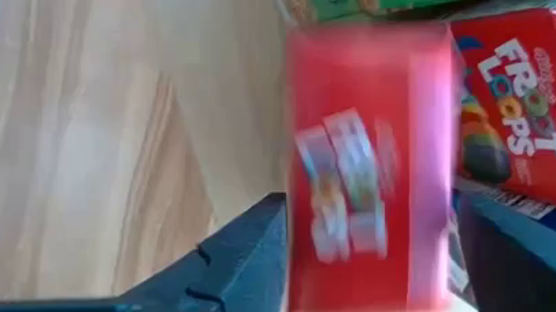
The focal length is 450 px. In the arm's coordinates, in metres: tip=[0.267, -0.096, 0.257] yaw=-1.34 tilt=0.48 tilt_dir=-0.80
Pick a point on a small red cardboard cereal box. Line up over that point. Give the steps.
Small red cardboard cereal box: pixel (369, 169)
Where the gripper would land: (380, 209)
Error right in the image ≈ -0.006 m
Error up in the image ≈ 0.012 m
Image right, in the arm's axes = (cos(yaw), sin(yaw)) = (cos(-1.34), sin(-1.34)) = (0.229, -0.973)
Image up, in the arm's axes = (-sin(yaw), cos(yaw)) = (0.973, 0.229)
Move = error right × image right + error up × image up = -0.006 × (0.229, -0.973) + 0.012 × (0.973, 0.229) = (0.010, 0.009) m
New position = tip + move = (0.267, -0.096) + (0.010, 0.009) = (0.277, -0.087) m
Length of the move = √(0.010² + 0.009²) = 0.013 m
Lined up already (within 0.02 m)? 0.013 < 0.02, so yes
